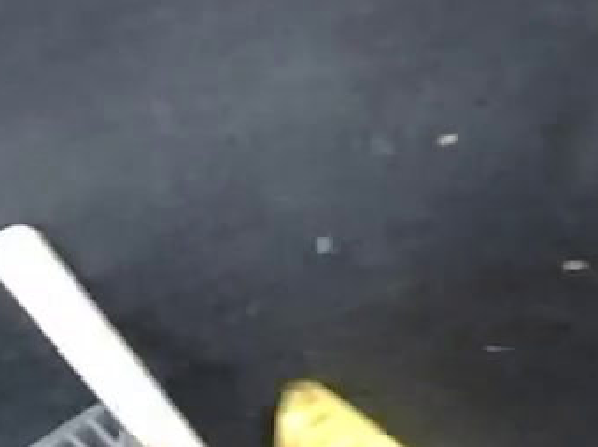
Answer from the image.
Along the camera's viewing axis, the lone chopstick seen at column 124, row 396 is 11.9 cm out.
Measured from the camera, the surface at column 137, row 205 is 11.1 cm away.
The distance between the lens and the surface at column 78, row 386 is 12.0 cm.
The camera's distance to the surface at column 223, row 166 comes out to 11.1 cm.
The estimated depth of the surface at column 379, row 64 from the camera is 10.9 cm.
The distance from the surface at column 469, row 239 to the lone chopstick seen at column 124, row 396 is 5.6 cm.
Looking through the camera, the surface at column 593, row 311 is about 12.5 cm away.
